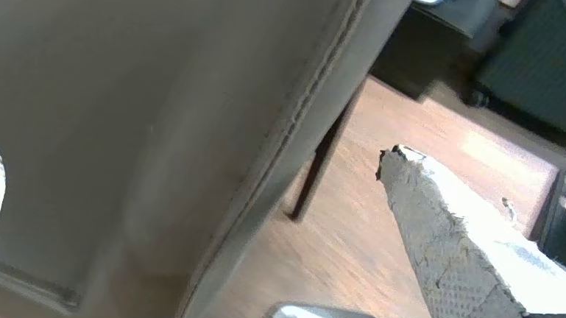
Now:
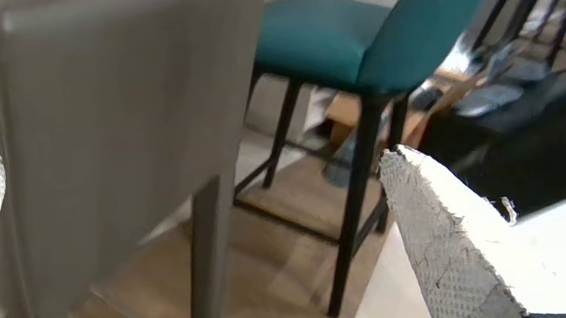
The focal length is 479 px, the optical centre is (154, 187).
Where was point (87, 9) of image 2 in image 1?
out of view
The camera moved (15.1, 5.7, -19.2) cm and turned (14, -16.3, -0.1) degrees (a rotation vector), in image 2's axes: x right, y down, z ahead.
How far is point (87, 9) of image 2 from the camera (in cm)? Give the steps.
Same point in image 1: out of view, so can't triangulate
Estimated depth ≈ 29.0 cm
